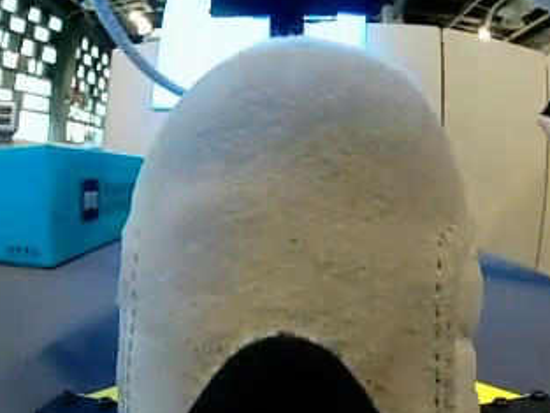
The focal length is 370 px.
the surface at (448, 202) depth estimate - 0.062 m
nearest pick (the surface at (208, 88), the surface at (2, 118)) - the surface at (208, 88)
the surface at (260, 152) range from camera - 0.063 m
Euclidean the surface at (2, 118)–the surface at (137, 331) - 3.386 m
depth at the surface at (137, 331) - 0.062 m
